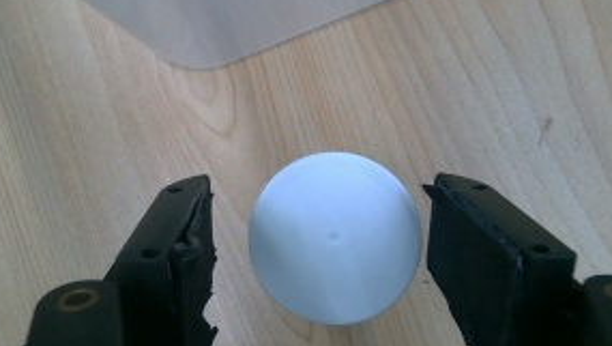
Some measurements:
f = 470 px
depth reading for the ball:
10.9 cm.
